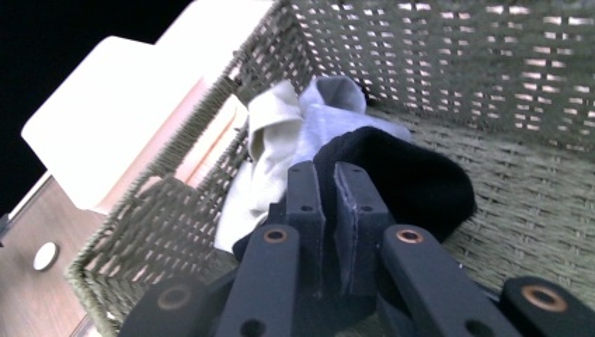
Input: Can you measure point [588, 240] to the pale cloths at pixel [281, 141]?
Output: Around 20.7 cm, point to point.
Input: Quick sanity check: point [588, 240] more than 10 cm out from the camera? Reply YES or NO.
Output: YES
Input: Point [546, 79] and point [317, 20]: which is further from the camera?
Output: Farther: point [317, 20]
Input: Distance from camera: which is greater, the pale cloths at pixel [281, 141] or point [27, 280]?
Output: Point [27, 280], I'd say.
